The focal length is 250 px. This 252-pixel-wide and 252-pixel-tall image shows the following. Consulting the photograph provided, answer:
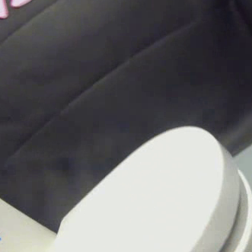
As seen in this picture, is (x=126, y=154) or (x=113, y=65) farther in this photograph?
(x=126, y=154)

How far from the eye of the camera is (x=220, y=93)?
90.7cm

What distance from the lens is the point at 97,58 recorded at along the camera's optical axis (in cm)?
82.5

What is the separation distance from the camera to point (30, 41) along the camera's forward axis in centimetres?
78.5

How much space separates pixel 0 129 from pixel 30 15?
49.2 centimetres

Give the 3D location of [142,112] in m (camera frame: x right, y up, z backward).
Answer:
(0.059, 0.058, -0.901)

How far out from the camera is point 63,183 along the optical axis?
0.971m

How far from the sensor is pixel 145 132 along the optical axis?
3.044 feet

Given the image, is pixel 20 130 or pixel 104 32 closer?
pixel 104 32

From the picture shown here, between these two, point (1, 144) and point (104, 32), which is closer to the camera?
point (104, 32)

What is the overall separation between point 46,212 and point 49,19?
35.56 inches

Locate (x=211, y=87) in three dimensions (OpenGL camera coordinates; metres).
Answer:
(0.313, 0.178, -0.896)

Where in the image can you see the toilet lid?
(149, 217)

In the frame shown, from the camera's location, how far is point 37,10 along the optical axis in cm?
75.2

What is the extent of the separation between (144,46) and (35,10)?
41.7 cm

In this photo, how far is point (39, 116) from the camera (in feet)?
2.862

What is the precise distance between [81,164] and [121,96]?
0.337 meters

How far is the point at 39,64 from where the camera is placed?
813 mm
